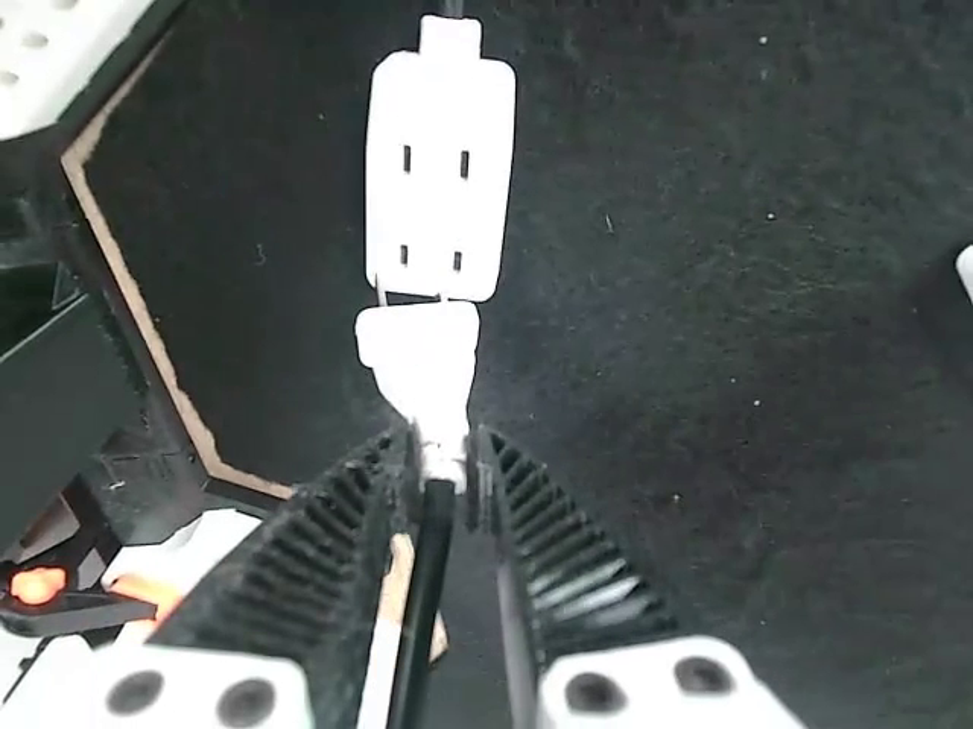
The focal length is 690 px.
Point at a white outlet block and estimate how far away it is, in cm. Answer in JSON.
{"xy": [441, 113], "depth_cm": 13.3}
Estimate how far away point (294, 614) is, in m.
0.08
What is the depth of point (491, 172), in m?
0.14
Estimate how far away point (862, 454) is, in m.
0.19
